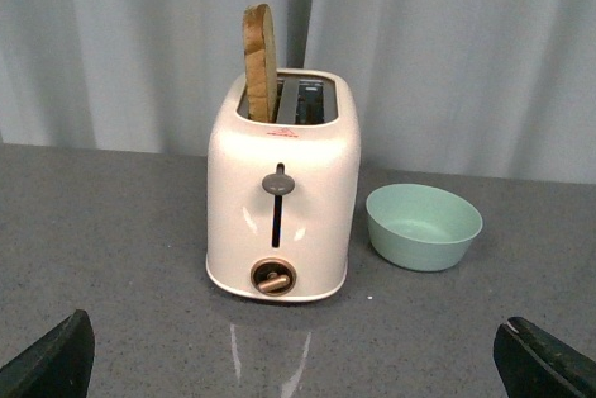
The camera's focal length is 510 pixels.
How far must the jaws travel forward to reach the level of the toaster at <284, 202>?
roughly 0.272 metres

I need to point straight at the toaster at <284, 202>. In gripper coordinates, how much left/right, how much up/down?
right: 0.022 metres and down: 0.111 metres

